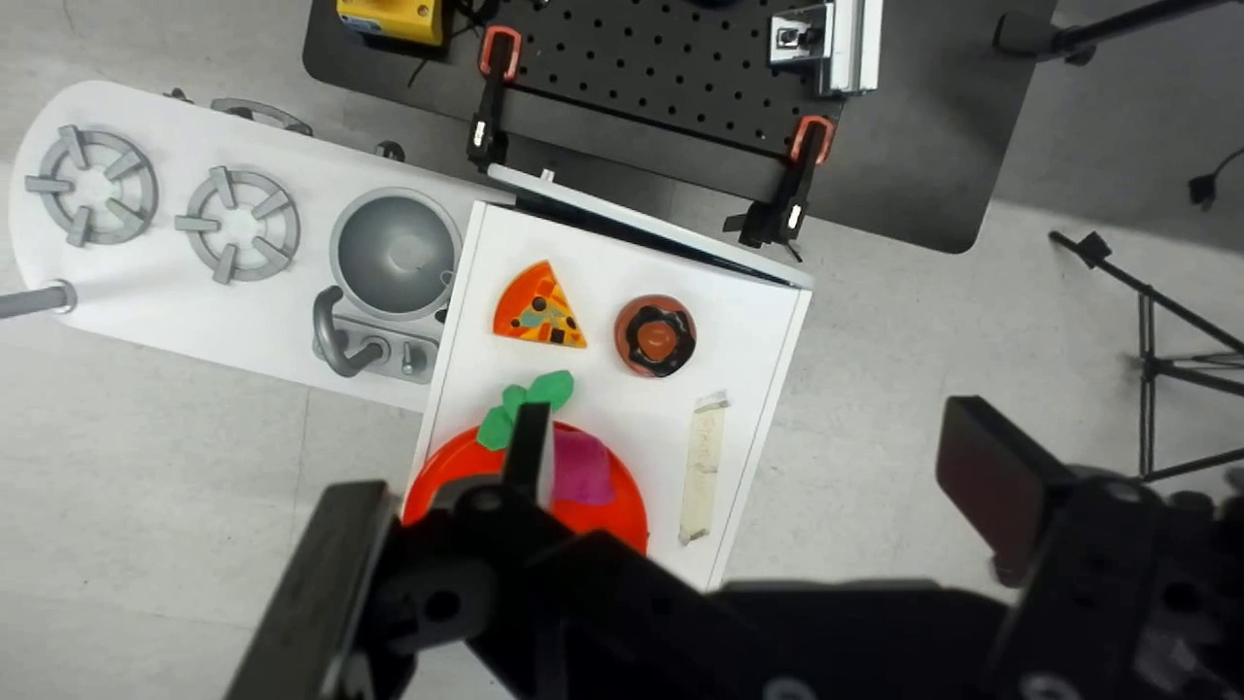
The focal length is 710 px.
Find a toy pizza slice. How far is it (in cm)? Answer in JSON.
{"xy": [533, 317], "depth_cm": 51.2}
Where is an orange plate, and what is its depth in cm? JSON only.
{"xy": [464, 458], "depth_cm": 52.6}
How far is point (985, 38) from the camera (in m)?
0.612
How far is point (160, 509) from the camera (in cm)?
139.2
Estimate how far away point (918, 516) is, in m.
1.486
